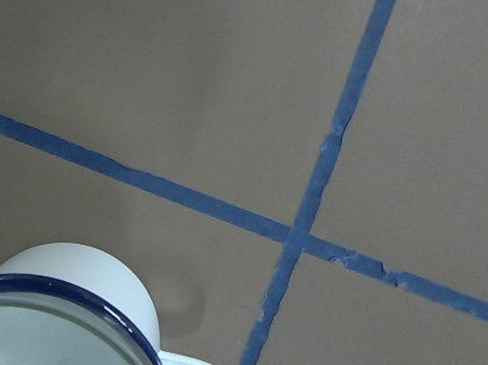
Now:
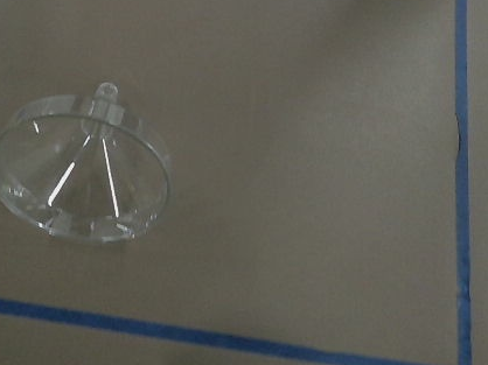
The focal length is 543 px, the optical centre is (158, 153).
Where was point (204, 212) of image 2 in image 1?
out of view
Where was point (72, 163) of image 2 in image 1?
out of view
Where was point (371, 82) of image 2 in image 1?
out of view
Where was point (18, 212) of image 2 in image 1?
out of view
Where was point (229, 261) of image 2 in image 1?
[32, 28]
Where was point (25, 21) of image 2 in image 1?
out of view
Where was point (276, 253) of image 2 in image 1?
[97, 31]
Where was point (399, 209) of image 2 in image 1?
[287, 9]
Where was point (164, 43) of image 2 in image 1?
out of view
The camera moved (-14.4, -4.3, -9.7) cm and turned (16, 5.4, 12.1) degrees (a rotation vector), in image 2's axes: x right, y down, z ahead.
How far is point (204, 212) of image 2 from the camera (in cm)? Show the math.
In image 1: out of view, so can't triangulate
Estimated depth ≈ 38.2 cm
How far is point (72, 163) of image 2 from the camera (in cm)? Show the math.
In image 1: out of view, so can't triangulate
Estimated depth ≈ 38.5 cm
